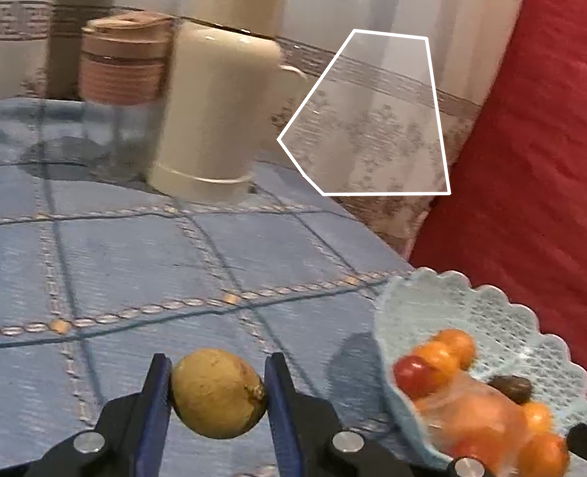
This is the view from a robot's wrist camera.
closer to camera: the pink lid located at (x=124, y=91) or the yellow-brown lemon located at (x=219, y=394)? In the depth comparison of the pink lid located at (x=124, y=91) and the yellow-brown lemon located at (x=219, y=394), the closer one is the yellow-brown lemon.
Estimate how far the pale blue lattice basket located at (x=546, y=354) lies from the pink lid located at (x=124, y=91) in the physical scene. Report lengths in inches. The pale blue lattice basket located at (x=546, y=354) lies at a distance from the pink lid located at (x=124, y=91) of about 17.9 in.
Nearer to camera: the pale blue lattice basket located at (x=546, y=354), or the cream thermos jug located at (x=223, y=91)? In the depth comparison of the pale blue lattice basket located at (x=546, y=354) and the cream thermos jug located at (x=223, y=91), the closer one is the pale blue lattice basket.
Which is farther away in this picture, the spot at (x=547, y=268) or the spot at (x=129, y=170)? Between the spot at (x=547, y=268) and the spot at (x=129, y=170), the greater distance from the camera belongs to the spot at (x=547, y=268).
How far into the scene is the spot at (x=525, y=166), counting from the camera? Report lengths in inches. The spot at (x=525, y=166) has a depth from the camera of 38.7 in.
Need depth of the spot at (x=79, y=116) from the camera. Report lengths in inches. The photo places the spot at (x=79, y=116) at a depth of 17.2 in.
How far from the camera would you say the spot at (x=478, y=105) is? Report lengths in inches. The spot at (x=478, y=105) is at a depth of 41.9 in.
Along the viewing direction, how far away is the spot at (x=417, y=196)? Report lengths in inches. The spot at (x=417, y=196) sits 41.2 in from the camera.
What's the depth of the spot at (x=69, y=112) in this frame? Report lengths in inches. The camera is separated from the spot at (x=69, y=112) by 16.9 in.
